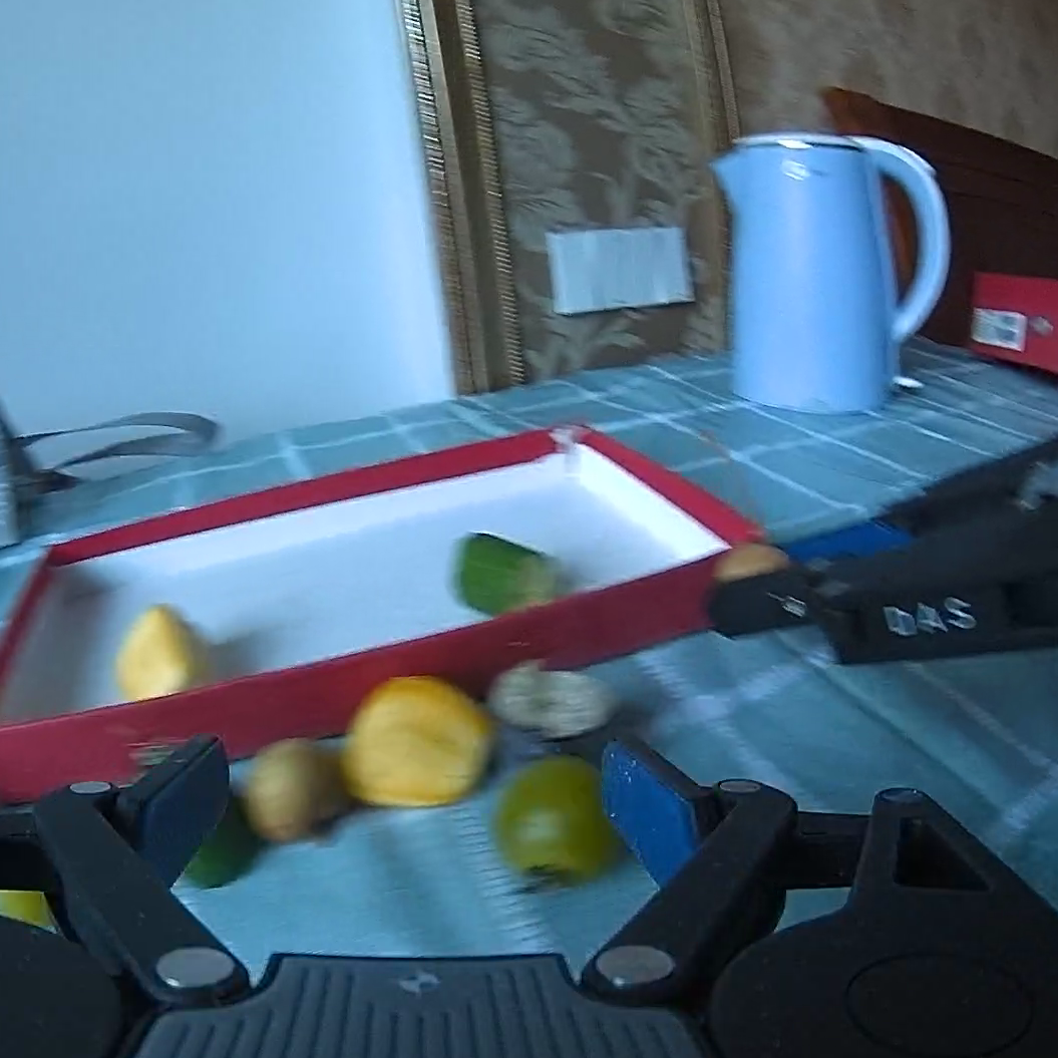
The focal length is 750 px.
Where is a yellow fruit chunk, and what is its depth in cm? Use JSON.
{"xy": [416, 738], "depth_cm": 22.2}
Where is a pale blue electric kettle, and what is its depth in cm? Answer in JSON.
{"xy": [823, 322], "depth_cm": 52.0}
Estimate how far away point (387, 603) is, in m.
0.341
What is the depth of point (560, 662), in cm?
26.8
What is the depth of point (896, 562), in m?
0.146
